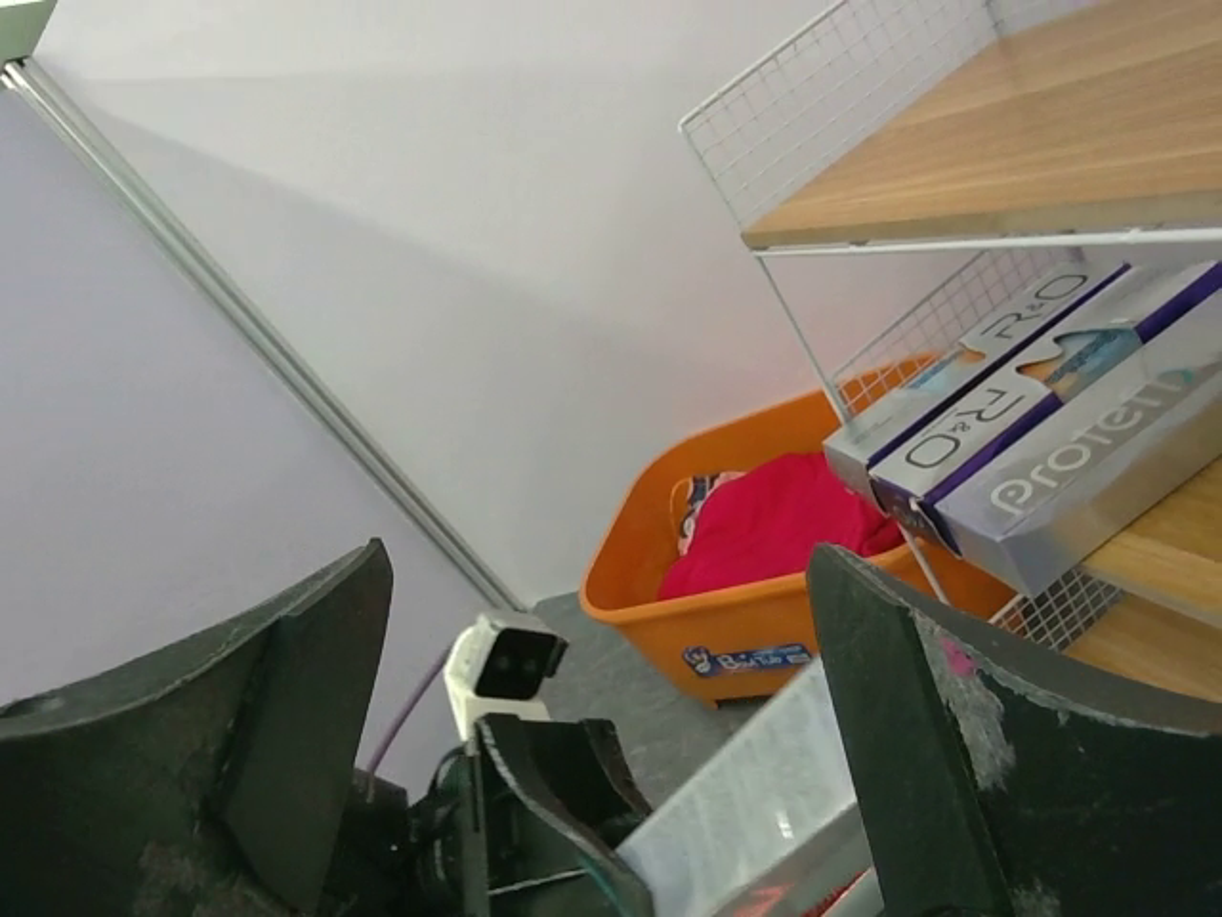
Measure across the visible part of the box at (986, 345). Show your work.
Actual size ≈ 19.0 cm
Edge pixels: (840, 478), (1078, 262)
Size in the image = √((1078 - 840)² + (478 - 262)²) = 321 px
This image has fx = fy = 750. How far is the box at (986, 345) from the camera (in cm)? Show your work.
Distance from the camera = focal length · actual size / size in the image = 750 · 19.0 / 321 = 44.4 cm
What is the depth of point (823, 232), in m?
0.331
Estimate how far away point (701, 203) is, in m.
0.692
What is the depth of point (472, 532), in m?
1.115
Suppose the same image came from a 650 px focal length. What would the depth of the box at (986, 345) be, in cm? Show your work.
Distance from the camera = focal length · actual size / size in the image = 650 · 19.0 / 321 = 38.5 cm
